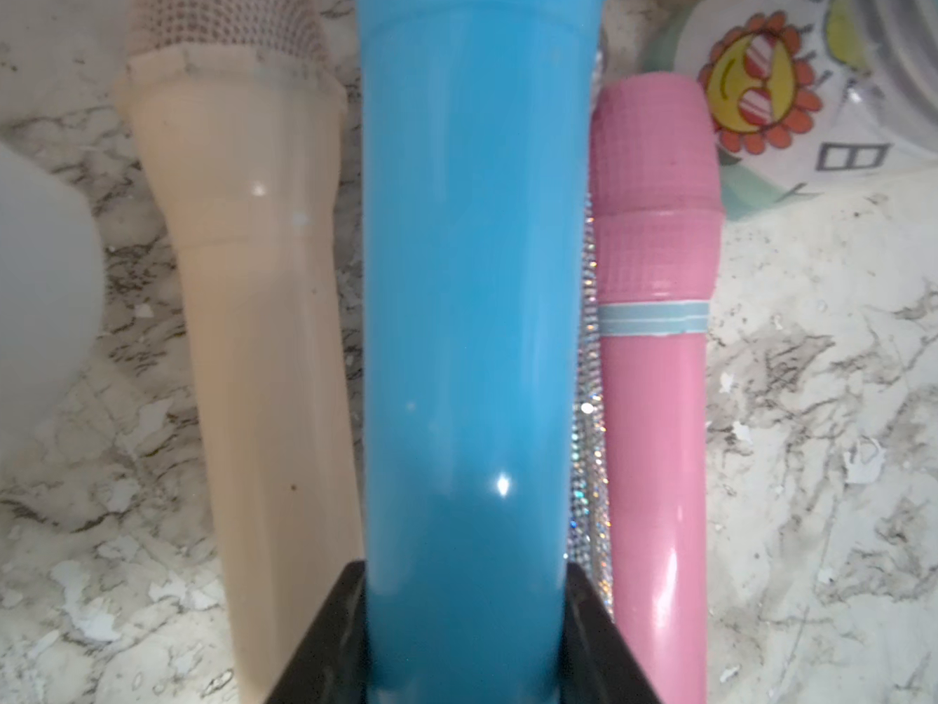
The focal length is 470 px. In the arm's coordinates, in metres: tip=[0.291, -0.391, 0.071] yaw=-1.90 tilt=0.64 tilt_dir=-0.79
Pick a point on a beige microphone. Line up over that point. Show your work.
Beige microphone: at (251, 296)
Where the gripper would land: (456, 584)
Error right in the image ≈ -0.042 m
Error up in the image ≈ 0.055 m
Image right, in the arm's axes = (cos(yaw), sin(yaw)) = (cos(-1.90), sin(-1.90)) = (-0.323, -0.946)
Image up, in the arm's axes = (-sin(yaw), cos(yaw)) = (0.946, -0.323)
Move = error right · image right + error up · image up = -0.042 · (-0.323, -0.946) + 0.055 · (0.946, -0.323) = (0.066, 0.022) m
Target = tip + move = (0.291, -0.391) + (0.066, 0.022) = (0.357, -0.369) m
Distance to move = √(0.066² + 0.022²) = 0.070 m
Lined up already (within 0.02 m)? 0.070 ≥ 0.02, so no
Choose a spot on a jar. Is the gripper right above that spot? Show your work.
Jar: at (798, 71)
Where the gripper would land: (456, 584)
Error right in the image ≈ 0.088 m
Error up in the image ≈ 0.111 m
Image right, in the arm's axes = (cos(yaw), sin(yaw)) = (cos(-1.90), sin(-1.90)) = (-0.323, -0.946)
Image up, in the arm's axes = (-sin(yaw), cos(yaw)) = (0.946, -0.323)
Move = error right · image right + error up · image up = 0.088 · (-0.323, -0.946) + 0.111 · (0.946, -0.323) = (0.077, -0.119) m
Target = tip + move = (0.291, -0.391) + (0.077, -0.119) = (0.368, -0.510) m
Distance to move = √(0.077² + (-0.119)²) = 0.142 m
Lined up (within 0.02 m)? 0.142 ≥ 0.02, so no
